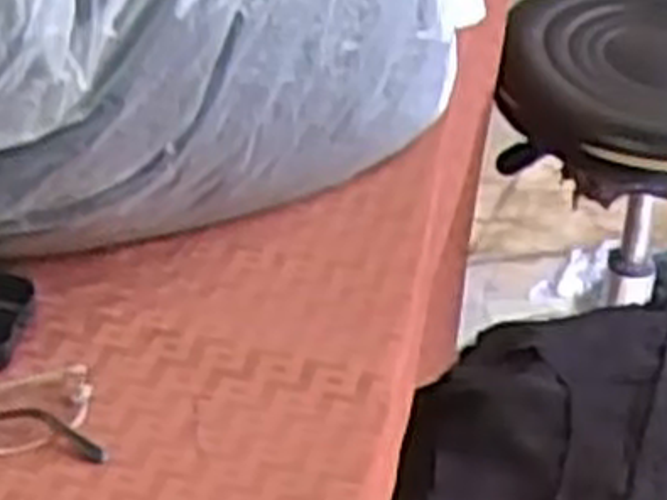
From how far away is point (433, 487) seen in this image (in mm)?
739

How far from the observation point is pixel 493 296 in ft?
5.273

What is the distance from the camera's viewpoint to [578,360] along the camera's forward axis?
780 millimetres

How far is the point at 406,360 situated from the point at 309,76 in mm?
148

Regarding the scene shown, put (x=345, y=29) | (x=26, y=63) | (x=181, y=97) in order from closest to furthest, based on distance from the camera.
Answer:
(x=26, y=63) → (x=181, y=97) → (x=345, y=29)

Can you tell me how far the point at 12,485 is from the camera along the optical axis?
1.828 feet

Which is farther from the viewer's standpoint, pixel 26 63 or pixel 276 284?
pixel 276 284

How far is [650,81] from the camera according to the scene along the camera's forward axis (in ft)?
3.651

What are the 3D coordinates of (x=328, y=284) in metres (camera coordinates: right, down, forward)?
(-0.002, 0.017, 0.658)

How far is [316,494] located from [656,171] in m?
0.581

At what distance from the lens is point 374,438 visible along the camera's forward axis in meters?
0.587

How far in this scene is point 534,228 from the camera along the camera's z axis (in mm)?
1635

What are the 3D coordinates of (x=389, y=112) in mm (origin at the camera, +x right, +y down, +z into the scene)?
(31, -76, 711)

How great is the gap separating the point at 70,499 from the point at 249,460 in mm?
76

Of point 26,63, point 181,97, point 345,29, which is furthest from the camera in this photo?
point 345,29

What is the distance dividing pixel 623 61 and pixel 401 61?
0.493 m

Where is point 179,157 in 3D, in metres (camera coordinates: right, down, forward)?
(-0.071, -0.043, 0.606)

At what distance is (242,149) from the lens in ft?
2.070

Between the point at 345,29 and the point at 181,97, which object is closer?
the point at 181,97

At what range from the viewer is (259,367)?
0.610 metres

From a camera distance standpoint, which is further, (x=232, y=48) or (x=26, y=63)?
(x=232, y=48)

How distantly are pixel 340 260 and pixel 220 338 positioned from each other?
85 mm

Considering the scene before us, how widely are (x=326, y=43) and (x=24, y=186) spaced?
17.3 centimetres
